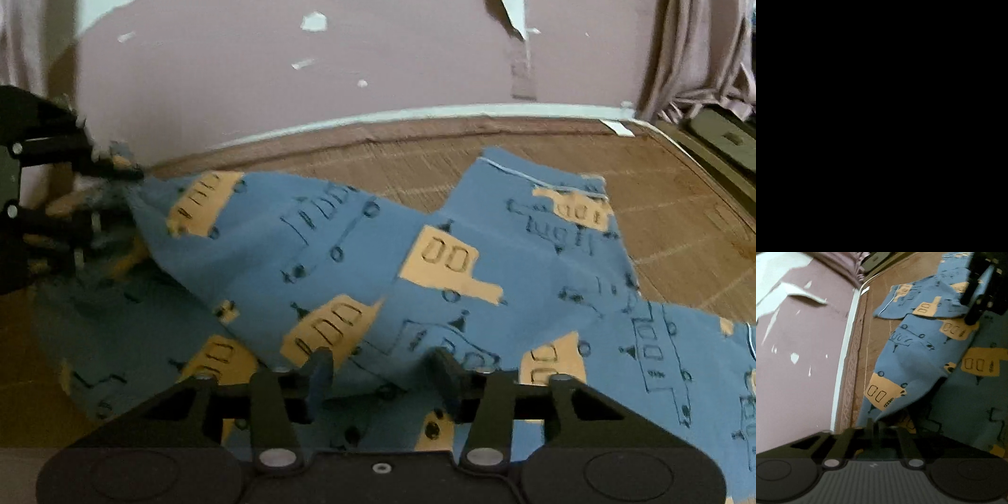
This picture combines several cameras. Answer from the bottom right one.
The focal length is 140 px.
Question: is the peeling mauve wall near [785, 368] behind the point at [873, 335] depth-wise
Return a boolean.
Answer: False

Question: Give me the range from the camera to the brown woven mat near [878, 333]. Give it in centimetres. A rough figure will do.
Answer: Approx. 33 centimetres.

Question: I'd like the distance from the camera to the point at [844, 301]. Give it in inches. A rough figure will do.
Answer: Approx. 22 inches.

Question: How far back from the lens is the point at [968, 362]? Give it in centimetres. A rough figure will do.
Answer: Approx. 16 centimetres.

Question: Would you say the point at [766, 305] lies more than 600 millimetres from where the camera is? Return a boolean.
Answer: False

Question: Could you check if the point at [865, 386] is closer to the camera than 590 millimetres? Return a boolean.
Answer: True

